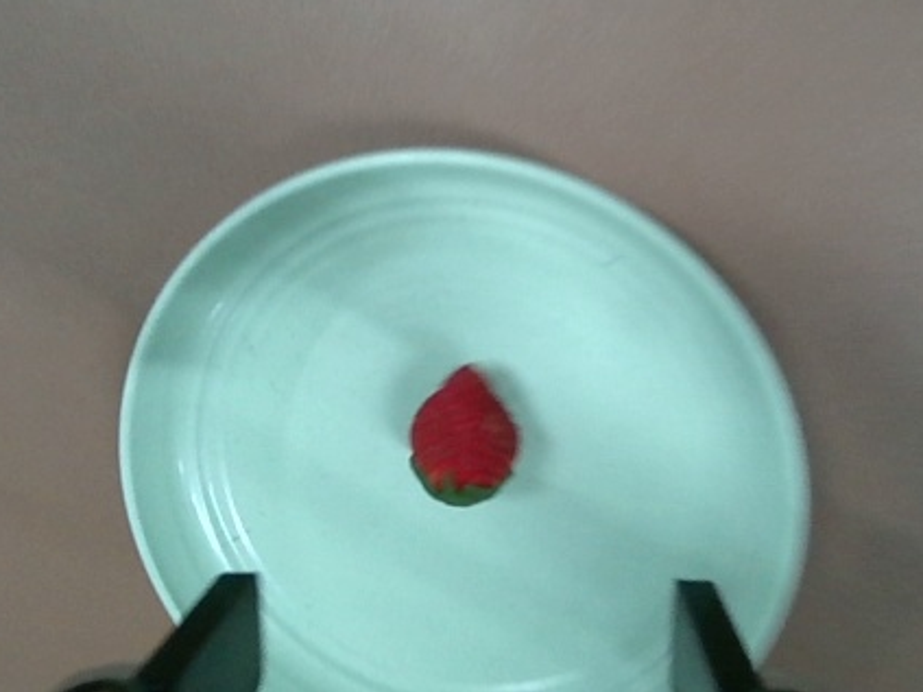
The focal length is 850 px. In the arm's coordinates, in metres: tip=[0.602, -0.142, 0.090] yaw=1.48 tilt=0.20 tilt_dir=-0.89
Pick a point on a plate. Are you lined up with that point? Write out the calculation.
Plate: pixel (465, 649)
Spot straight below the gripper: (530, 456)
Gap right in the image ≈ -0.022 m
Gap up in the image ≈ -0.067 m
Image right, in the arm's axes = (cos(yaw), sin(yaw)) = (cos(1.48), sin(1.48)) = (0.091, 0.996)
Image up, in the arm's axes = (-sin(yaw), cos(yaw)) = (-0.996, 0.091)
Move = gap right * image right + gap up * image up = -0.022 * (0.091, 0.996) + (-0.067) * (-0.996, 0.091) = (0.065, -0.028) m
Goal = tip + move = (0.602, -0.142) + (0.065, -0.028) = (0.667, -0.170) m
Distance to move = sqrt(0.065^2 + (-0.028)^2) = 0.071 m
Lined up (within 0.02 m)? 0.071 >= 0.02, so no
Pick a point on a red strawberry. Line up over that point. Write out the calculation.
Red strawberry: pixel (461, 428)
Spot straight below the gripper: (530, 456)
Gap right in the image ≈ -0.016 m
Gap up in the image ≈ 0.017 m
Image right, in the arm's axes = (cos(yaw), sin(yaw)) = (cos(1.48), sin(1.48)) = (0.091, 0.996)
Image up, in the arm's axes = (-sin(yaw), cos(yaw)) = (-0.996, 0.091)
Move = gap right * image right + gap up * image up = -0.016 * (0.091, 0.996) + 0.017 * (-0.996, 0.091) = (-0.018, -0.014) m
Goal = tip + move = (0.602, -0.142) + (-0.018, -0.014) = (0.584, -0.156) m
Distance to move = sqrt((-0.018)^2 + (-0.014)^2) = 0.023 m
Lined up already (within 0.02 m)? 0.023 >= 0.02, so no
